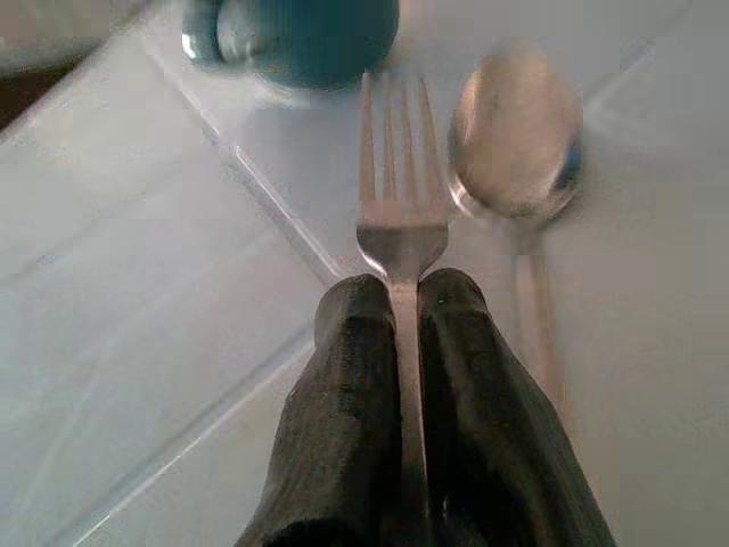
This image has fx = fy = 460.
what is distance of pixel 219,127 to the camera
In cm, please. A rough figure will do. 20 centimetres
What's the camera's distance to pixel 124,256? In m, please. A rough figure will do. 0.16 metres
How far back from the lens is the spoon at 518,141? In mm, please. 125 millimetres
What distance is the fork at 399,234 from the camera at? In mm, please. 114 millimetres
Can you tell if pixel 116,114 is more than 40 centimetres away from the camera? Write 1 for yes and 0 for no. 0
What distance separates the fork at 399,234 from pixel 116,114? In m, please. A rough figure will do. 0.20 metres
